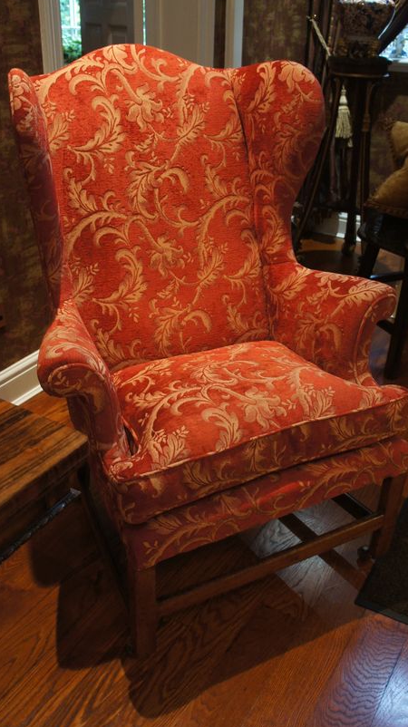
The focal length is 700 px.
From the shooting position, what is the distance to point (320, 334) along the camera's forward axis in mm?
1647

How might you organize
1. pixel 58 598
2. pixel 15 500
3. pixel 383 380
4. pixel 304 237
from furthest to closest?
1. pixel 304 237
2. pixel 383 380
3. pixel 58 598
4. pixel 15 500

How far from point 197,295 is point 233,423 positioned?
18.9 inches

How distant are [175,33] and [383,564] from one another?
89.6 inches

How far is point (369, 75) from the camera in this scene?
10.2ft

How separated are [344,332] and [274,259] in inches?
12.1

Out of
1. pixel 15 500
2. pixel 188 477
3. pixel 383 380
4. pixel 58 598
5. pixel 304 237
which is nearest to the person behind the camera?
pixel 15 500

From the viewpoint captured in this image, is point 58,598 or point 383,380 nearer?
point 58,598

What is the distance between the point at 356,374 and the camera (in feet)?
5.25

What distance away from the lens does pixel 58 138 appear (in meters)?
1.53

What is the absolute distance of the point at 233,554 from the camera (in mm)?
1691

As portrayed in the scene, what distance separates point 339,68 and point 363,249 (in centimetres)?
97

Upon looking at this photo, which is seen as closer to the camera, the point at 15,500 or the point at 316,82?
the point at 15,500

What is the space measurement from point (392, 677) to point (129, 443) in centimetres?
71

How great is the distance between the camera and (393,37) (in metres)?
3.40

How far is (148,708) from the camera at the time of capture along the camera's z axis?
1.33 m

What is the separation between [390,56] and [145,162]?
102 inches

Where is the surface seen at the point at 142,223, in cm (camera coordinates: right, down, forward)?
(-14, -33, 163)

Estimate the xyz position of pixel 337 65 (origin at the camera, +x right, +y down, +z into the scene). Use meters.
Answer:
(0.60, -1.34, 3.14)

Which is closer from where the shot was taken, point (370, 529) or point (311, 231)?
point (370, 529)

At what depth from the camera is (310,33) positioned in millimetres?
3618

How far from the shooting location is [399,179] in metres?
2.35

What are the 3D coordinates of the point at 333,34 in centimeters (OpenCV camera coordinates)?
(65, -166, 352)
